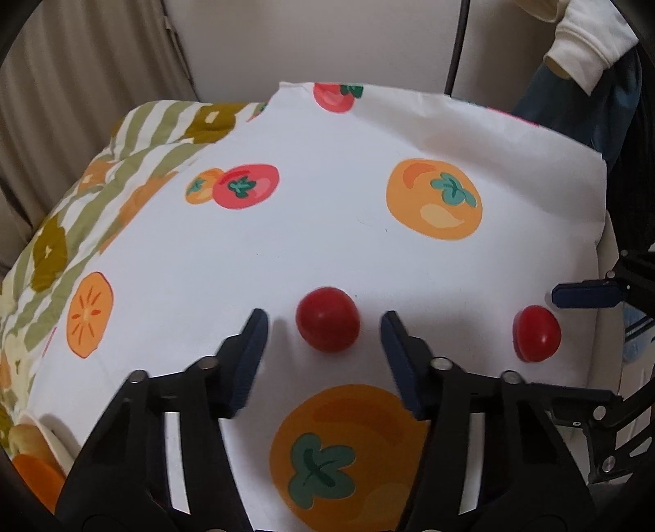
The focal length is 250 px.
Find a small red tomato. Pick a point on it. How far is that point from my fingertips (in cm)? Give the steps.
Where the fingertips would meet: at (324, 316), depth ≈ 13.1 cm
Small red tomato: at (326, 314), depth ≈ 11.5 cm
Ahead = object depth - fingertip depth = 11.5 - 13.1 = -1.6 cm
Right of the fingertips ≈ 0.1 cm
Down from the fingertips ≈ -0.5 cm
Total distance = sqrt(ahead^2 + right^2 + down^2) = sqrt((-1.6)^2 + 0.1^2 + (-0.5)^2) = 1.7 cm
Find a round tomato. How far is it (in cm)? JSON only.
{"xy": [246, 185], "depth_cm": 20.7}
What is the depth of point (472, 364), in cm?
11.4
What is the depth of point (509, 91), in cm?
40.2
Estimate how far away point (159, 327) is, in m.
0.14
